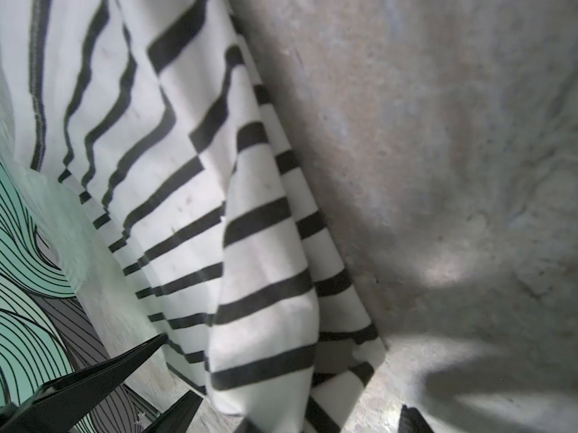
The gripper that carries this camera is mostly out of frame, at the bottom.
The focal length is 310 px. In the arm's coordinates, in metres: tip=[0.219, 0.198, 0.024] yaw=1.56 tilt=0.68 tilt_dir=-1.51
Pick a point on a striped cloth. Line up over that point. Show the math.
Striped cloth: at (146, 121)
Spot straight below the gripper: (324, 426)
Gap right in the picture ≈ -0.079 m
Gap up in the picture ≈ 0.075 m
Picture right, in the arm's axes = (cos(yaw), sin(yaw)) = (cos(1.56), sin(1.56)) = (0.011, 1.000)
Picture up, in the arm's axes = (-sin(yaw), cos(yaw)) = (-1.000, 0.011)
Move = gap right × picture right + gap up × picture up = -0.079 × (0.011, 1.000) + 0.075 × (-1.000, 0.011) = (-0.076, -0.078) m
Goal = tip + move = (0.219, 0.198) + (-0.076, -0.078) = (0.143, 0.120) m
Length of the move = √((-0.076)² + (-0.078)²) = 0.109 m
Lined up to begin with (within 0.02 m)? 0.109 ≥ 0.02, so no
